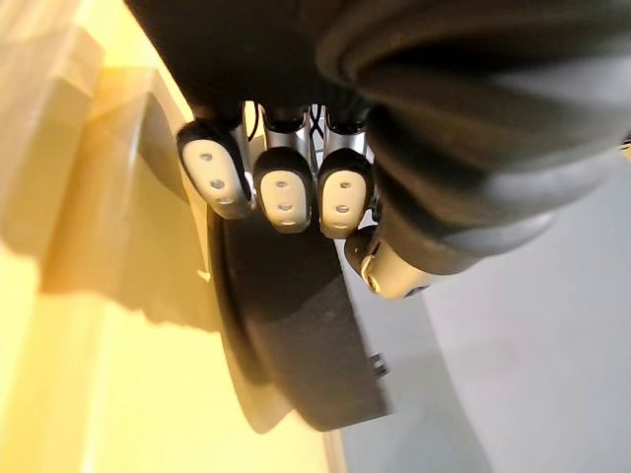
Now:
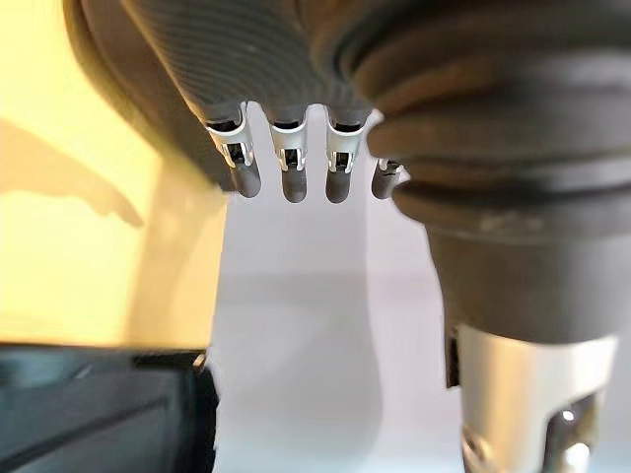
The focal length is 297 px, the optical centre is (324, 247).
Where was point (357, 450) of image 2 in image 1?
out of view
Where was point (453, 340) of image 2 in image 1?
on the gripper
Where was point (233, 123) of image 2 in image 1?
on the gripper
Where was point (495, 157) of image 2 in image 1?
on the gripper
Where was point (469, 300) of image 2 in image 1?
on the gripper
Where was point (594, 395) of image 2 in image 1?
on the gripper
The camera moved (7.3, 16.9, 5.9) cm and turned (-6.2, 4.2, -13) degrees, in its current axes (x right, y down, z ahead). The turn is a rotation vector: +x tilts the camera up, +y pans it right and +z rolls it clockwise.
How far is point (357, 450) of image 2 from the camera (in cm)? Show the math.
Same point in image 1: out of view, so can't triangulate
Estimated depth: about 60.1 cm
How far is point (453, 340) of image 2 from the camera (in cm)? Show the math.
Same point in image 1: it moves with the camera, so can't triangulate
Estimated depth: about 6.5 cm
